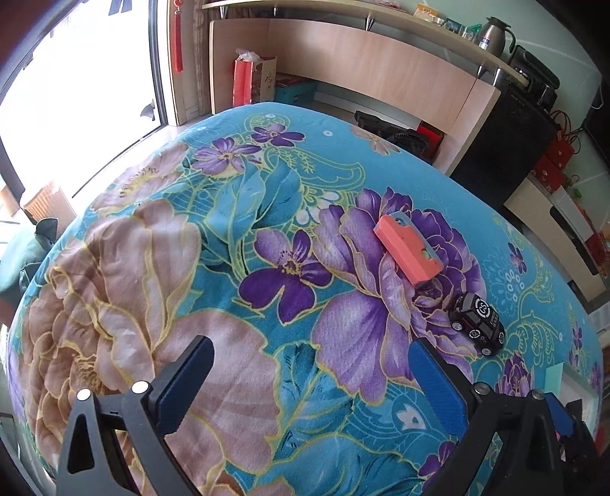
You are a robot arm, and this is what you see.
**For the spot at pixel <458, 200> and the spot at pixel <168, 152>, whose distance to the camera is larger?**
the spot at pixel <458, 200>

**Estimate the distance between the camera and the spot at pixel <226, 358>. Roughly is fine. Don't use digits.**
one hundred thirty-five millimetres

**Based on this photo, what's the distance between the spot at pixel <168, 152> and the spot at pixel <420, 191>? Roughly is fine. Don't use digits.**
three hundred seven millimetres

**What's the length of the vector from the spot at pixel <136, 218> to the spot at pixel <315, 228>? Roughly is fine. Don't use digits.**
one hundred fifty-five millimetres

